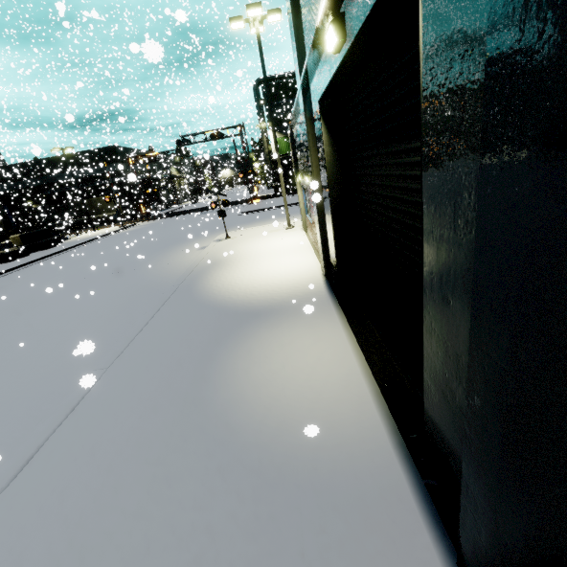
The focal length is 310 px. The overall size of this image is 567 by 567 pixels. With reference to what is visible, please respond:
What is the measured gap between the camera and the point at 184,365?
5.89 meters

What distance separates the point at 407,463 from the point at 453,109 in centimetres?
331

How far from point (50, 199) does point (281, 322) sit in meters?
58.1

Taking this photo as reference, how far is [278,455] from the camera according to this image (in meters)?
3.61

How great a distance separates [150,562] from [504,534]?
9.65 feet

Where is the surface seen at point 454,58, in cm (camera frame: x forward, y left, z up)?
(178, -98, 129)

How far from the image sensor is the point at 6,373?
7.47 m

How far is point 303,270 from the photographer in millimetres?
10158

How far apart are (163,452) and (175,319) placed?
4.51 metres

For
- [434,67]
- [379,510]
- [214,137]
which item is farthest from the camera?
[214,137]

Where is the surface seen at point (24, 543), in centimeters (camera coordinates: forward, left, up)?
(315, 270, -272)

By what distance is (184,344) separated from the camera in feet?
21.9

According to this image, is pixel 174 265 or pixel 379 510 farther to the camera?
pixel 174 265

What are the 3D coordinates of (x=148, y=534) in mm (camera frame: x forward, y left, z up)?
(3015, 1348, -2521)

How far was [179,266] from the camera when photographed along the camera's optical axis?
584 inches

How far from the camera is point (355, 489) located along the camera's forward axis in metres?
3.07

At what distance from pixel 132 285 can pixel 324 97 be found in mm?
10574

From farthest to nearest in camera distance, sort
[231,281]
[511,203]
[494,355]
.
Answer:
[231,281], [494,355], [511,203]

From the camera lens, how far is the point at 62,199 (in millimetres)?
49473

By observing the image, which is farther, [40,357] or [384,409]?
[40,357]

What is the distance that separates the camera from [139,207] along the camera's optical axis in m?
52.0

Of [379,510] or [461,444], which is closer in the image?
[461,444]

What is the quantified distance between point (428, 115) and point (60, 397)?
7503mm
